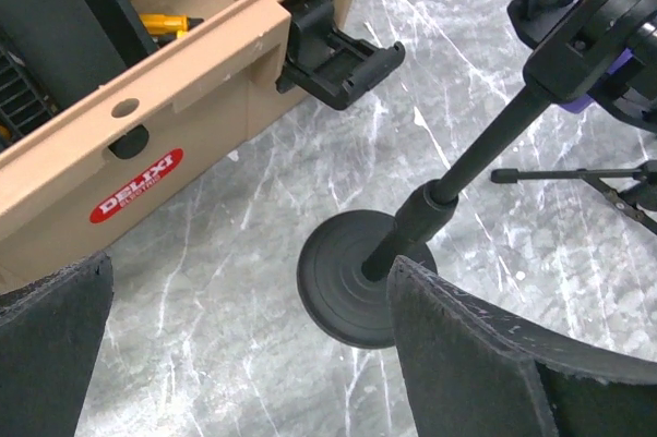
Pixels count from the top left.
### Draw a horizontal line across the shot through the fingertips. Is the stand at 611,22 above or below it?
Above

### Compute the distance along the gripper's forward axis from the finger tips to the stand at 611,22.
1.6 in

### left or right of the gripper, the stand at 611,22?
Right

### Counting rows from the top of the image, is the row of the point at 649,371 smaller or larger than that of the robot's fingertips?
Larger

